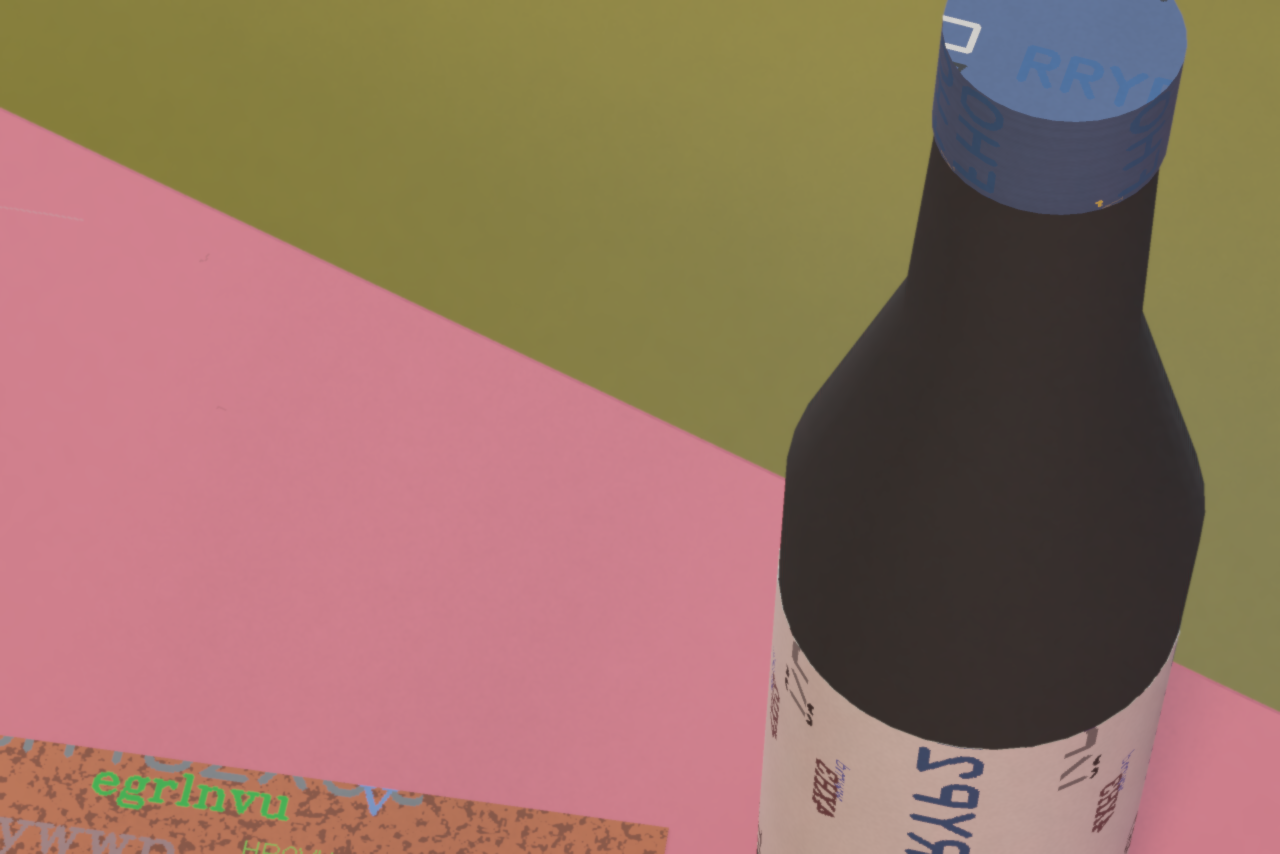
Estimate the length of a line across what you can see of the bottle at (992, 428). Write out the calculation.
Real size ~ 5.5 cm
Opposite edges: (803, 414), (1192, 444)
Size in the image = sqrt((1192 - 803)**2 + (444 - 414)**2) = 390 px
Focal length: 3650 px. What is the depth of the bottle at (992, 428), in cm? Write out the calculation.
Depth = focal length * real size / size in the image = 3650 * 5.5 / 390 = 51.5 cm
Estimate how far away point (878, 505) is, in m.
0.499
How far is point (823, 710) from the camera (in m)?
0.534
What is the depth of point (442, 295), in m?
1.539
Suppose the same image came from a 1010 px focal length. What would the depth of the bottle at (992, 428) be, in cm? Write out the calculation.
Depth = focal length * real size / size in the image = 1010 * 5.5 / 390 = 14.2 cm
